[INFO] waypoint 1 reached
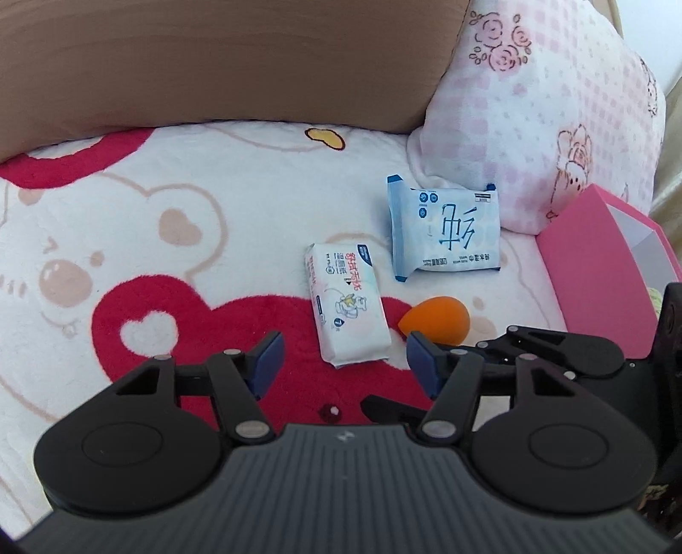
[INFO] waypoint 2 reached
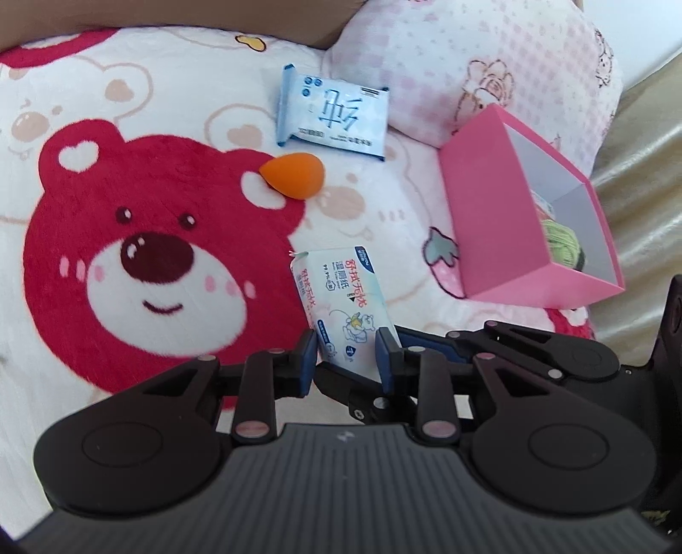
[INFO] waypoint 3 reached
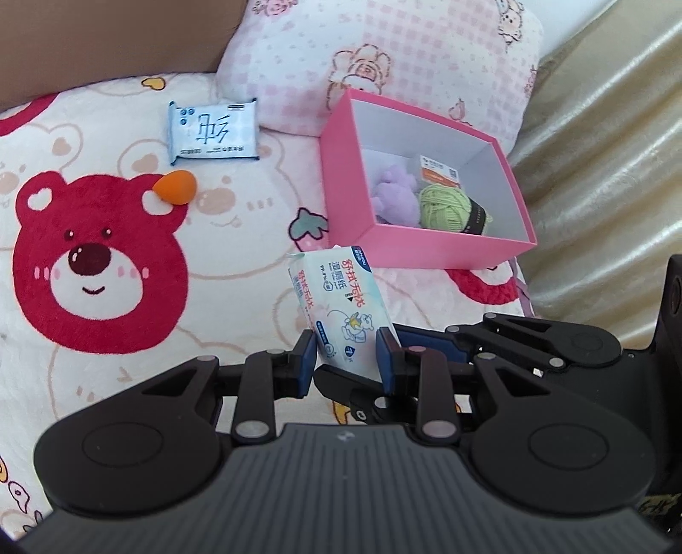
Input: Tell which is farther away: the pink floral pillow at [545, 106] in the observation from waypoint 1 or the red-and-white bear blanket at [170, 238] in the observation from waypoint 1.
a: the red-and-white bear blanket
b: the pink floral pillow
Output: b
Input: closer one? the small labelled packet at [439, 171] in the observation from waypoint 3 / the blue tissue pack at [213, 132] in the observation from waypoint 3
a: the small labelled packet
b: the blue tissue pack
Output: b
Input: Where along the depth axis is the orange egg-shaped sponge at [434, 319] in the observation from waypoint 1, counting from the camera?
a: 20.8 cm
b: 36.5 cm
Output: a
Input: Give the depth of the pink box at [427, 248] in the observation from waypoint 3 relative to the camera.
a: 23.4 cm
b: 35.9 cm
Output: b
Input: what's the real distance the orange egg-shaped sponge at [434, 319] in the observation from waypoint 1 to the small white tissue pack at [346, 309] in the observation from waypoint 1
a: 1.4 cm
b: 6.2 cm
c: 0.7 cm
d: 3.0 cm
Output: b
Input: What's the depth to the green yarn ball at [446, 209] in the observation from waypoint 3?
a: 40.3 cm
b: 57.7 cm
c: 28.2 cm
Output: a
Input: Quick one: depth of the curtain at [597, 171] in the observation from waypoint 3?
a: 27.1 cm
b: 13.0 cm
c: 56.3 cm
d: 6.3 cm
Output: c
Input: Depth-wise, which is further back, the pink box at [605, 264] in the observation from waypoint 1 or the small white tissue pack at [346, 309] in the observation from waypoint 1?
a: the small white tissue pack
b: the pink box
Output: b
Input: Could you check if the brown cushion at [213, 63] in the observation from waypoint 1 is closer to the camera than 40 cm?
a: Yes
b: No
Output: a
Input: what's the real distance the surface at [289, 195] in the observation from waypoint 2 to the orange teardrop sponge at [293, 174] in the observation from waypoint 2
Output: 1.8 cm
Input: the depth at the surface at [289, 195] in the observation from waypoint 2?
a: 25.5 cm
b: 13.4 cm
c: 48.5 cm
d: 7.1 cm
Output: a
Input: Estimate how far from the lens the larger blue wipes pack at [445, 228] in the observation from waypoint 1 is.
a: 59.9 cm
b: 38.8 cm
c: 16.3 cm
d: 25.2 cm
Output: d
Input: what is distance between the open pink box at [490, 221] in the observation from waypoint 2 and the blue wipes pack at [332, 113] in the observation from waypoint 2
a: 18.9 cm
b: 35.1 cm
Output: a
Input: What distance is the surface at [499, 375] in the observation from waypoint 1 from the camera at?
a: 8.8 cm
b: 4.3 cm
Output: a
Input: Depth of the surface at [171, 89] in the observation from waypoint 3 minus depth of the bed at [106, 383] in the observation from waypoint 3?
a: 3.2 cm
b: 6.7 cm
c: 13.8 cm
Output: c
